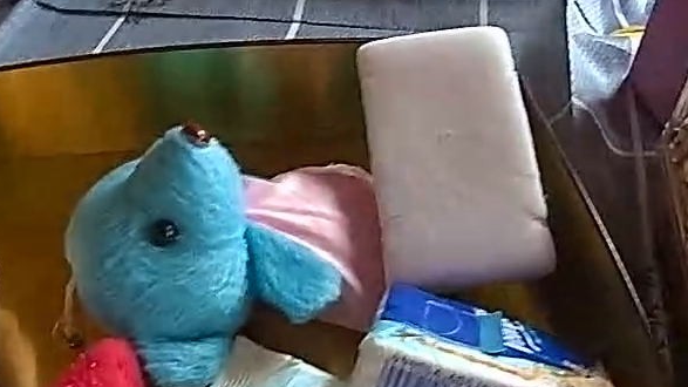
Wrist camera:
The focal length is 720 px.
Input: After rotating the picture half a turn, is the white sponge block at (x=443, y=110) on the right or left of the teal plush toy?
Output: left
Input: With x increasing rightward in the image, would sorting the list [the teal plush toy, the white sponge block at (x=443, y=110)] by descending x leave it unchanged?
Output: no
Input: If a gradient fades the image to black at its bottom edge, which of the white sponge block at (x=443, y=110) or the teal plush toy would be dimmed more?
Output: the teal plush toy
